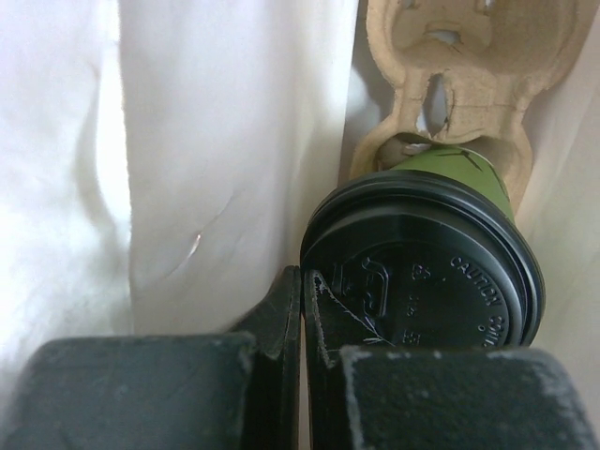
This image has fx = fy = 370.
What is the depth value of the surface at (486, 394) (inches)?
1.2 inches

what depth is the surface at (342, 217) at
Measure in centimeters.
13.6 centimeters

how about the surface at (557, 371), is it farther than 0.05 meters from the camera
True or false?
false

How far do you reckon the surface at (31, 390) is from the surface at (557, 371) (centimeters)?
4.6 centimeters

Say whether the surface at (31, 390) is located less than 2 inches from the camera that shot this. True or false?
true

